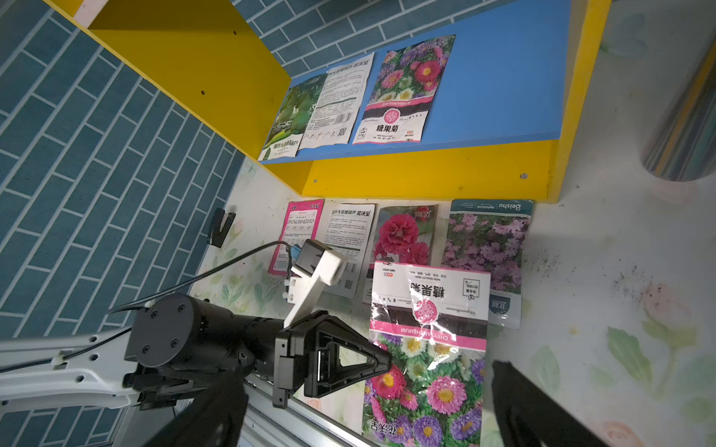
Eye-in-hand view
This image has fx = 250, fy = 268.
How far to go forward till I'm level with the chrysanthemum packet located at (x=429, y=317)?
115 millimetres from the fingertips.
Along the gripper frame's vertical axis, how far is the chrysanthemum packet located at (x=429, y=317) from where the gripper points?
It's 84 millimetres down in the gripper's frame.
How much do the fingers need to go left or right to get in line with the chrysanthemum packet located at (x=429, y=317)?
62 millimetres to the right, approximately.
